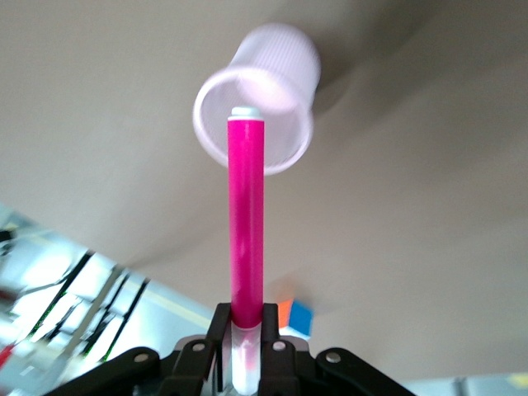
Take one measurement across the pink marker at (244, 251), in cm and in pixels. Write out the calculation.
Physical size ≈ 1.4 cm
Edge pixels: (230, 251), (262, 251)
Apparent size = 262 − 230 = 32 px
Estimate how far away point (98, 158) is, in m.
0.437
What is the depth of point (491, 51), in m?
0.251
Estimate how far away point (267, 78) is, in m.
0.192
